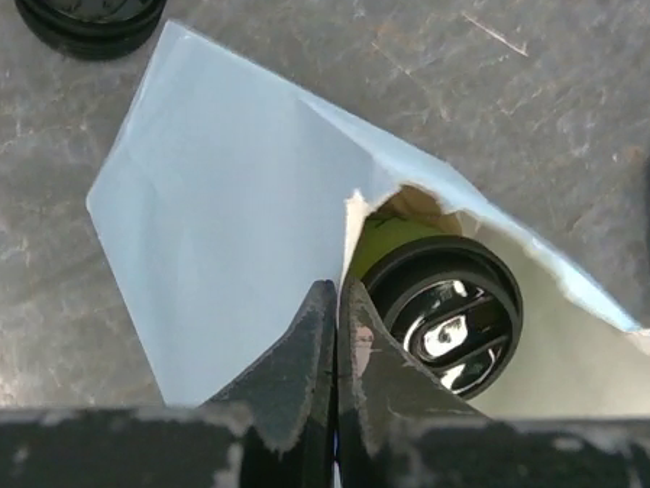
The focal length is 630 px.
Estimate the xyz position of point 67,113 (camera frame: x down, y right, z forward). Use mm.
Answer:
(-84, -166, 406)

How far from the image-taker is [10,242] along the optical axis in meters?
0.39

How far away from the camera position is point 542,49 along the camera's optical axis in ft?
1.74

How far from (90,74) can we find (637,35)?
481 mm

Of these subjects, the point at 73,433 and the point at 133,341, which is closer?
the point at 73,433

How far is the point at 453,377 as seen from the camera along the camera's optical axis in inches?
5.80

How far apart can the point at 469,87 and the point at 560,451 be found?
503 mm

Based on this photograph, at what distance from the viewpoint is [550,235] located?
517 millimetres

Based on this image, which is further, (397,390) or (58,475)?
(397,390)

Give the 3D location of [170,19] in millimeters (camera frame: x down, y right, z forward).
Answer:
(-154, -106, 427)

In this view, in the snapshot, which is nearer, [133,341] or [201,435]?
[201,435]

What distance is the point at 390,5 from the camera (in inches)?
19.12

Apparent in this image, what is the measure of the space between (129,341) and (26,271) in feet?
0.25

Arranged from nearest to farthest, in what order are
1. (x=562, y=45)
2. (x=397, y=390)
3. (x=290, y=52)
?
(x=397, y=390) < (x=290, y=52) < (x=562, y=45)

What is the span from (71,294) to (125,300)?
3.3 cm

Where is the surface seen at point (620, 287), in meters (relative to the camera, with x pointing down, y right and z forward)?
(0.038, 0.257, 0.536)

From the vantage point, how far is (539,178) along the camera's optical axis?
0.52 meters

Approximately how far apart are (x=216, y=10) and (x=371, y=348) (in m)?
0.40

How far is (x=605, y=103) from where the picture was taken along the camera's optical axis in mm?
548

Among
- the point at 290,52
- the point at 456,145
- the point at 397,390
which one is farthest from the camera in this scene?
the point at 456,145

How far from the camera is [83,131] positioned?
408 millimetres

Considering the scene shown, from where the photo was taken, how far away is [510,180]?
1.669ft
